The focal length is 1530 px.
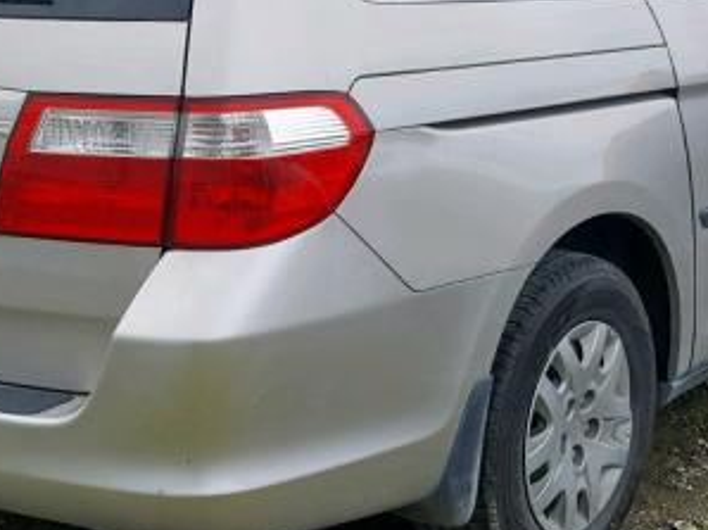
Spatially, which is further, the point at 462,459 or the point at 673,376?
the point at 673,376

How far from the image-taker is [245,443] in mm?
2517

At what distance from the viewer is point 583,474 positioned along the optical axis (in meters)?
3.28

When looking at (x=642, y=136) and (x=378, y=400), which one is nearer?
(x=378, y=400)

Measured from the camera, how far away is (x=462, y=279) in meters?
2.75

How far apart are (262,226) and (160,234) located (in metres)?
0.17

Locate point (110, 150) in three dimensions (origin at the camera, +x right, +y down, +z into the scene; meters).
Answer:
(-0.40, -0.19, 2.48)

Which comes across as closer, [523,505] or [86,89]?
[86,89]

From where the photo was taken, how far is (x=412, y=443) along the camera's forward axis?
2.74 meters

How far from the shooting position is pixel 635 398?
11.2ft

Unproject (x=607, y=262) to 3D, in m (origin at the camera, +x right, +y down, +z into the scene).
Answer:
(0.54, -0.01, 3.25)

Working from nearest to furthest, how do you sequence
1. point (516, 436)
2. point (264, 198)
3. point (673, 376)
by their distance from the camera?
point (264, 198)
point (516, 436)
point (673, 376)

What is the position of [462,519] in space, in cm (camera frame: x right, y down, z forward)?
(20, 48, 291)

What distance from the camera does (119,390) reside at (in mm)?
2487

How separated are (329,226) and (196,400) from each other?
356 millimetres

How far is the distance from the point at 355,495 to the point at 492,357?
392 mm

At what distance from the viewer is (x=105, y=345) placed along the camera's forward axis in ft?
8.32

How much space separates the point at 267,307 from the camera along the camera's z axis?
2.45 meters

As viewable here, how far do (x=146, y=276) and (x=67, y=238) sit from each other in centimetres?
15

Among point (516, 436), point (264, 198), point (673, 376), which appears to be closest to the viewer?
point (264, 198)

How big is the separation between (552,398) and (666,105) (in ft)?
2.35

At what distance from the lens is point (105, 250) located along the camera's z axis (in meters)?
2.50

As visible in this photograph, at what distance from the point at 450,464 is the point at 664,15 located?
1.21 metres
